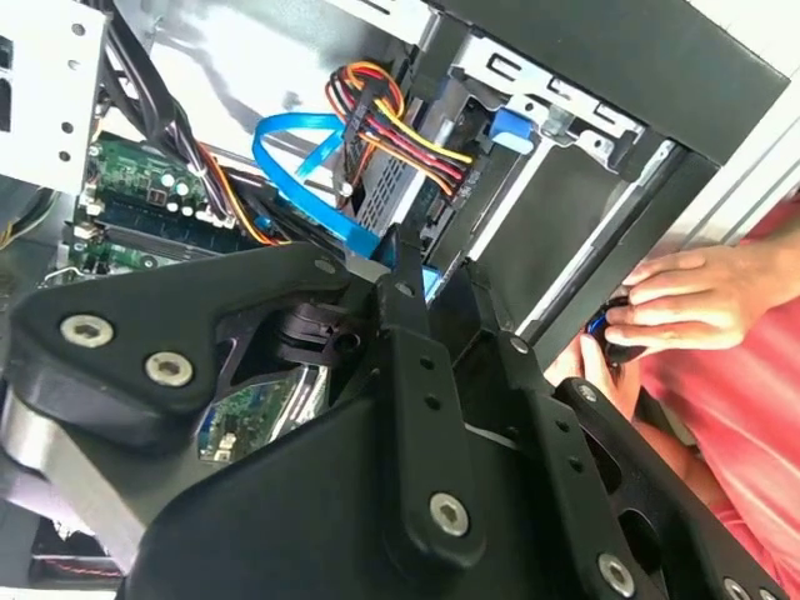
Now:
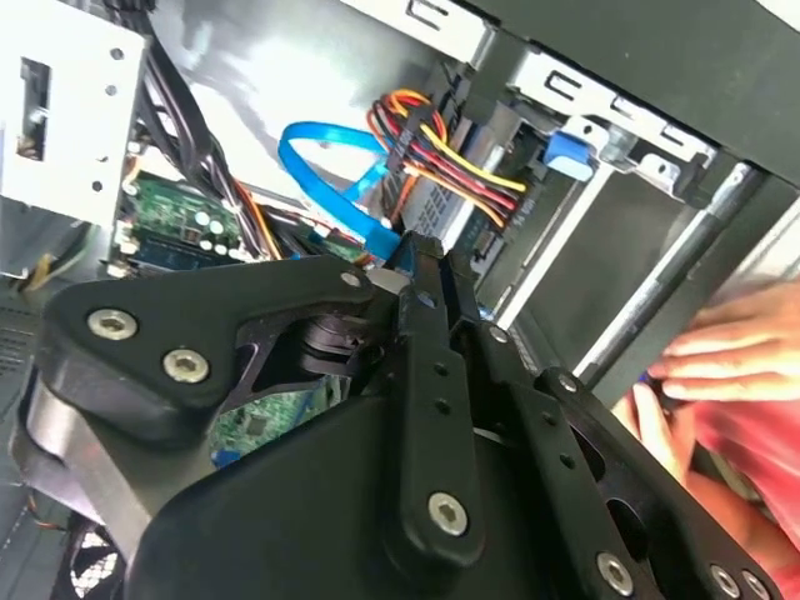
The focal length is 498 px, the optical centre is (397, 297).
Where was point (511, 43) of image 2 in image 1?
[456, 27]
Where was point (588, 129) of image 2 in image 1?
[529, 106]
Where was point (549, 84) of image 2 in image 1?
[491, 66]
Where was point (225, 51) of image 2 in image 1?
[184, 10]
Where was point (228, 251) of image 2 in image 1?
[194, 213]
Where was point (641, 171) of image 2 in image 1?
[580, 145]
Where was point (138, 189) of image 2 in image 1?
[100, 150]
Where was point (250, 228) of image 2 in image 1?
[216, 191]
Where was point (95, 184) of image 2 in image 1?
[62, 154]
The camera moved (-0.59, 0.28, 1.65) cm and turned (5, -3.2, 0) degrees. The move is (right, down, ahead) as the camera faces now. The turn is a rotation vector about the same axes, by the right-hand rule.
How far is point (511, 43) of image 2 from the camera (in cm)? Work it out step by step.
Same point in image 1: (456, 27)
Lens distortion: small
With the camera's turn undone = (456, 27) rotated by (-5, 3.2, 0) degrees = (481, 79)
Parallax in y = 79 - 43 = 36 px
Pixels from centre = 79 - 297 = -218 px
Depth = (focal length × move down - pixels from centre × move ahead) / parallax = (498 × 0.28 - (-218) × 1.65) / 36 = (139.44 - (-359.7)) / 36 = 499.14 / 36 = 13.9 cm
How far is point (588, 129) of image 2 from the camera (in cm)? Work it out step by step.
Same point in image 1: (529, 106)
Lens distortion: small
With the camera's turn undone = (529, 106) rotated by (-5, 3.2, 0) degrees = (555, 152)
Parallax in x = 555 - 588 = -33 px
Pixels from centre = 555 - 397 = 158 px
Depth = (focal length × move right - pixels from centre × move ahead) / parallax = (498 × (-0.59) - 158 × 1.65) / (-33) = (-293.82 - 260.7) / (-33) = -554.52 / (-33) = 16.8 cm
